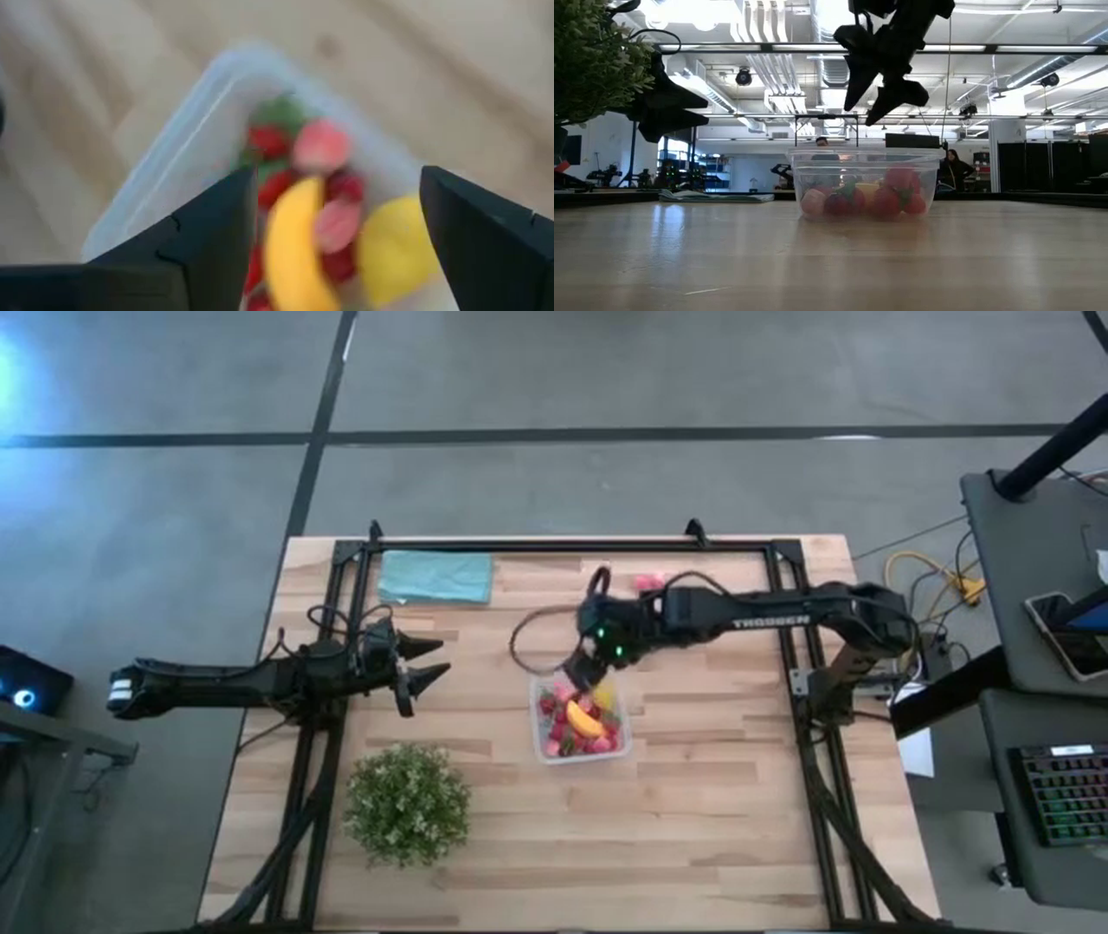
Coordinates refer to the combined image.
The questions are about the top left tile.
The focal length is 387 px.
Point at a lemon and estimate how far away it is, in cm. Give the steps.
Pixel: (394, 249)
Opposite edges: (379, 207), (405, 295)
Apparent size = √((405 − 379)² + (295 − 207)²) = 92 px
True size ≈ 5.1 cm
Distance from the camera = focal length × true size ÷ apparent size = 387 × 5.1 ÷ 92 = 21.5 cm
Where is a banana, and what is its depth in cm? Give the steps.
Pixel: (293, 255)
Opposite edges: (262, 259), (318, 252)
Apparent size = √((318 − 262)² + (259 − 252)²) = 56 px
True size ≈ 3.3 cm
Distance from the camera = focal length × true size ÷ apparent size = 387 × 3.3 ÷ 56 = 22.8 cm
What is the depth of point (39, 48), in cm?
34.6
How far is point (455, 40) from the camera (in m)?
0.239
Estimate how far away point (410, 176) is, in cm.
23.9
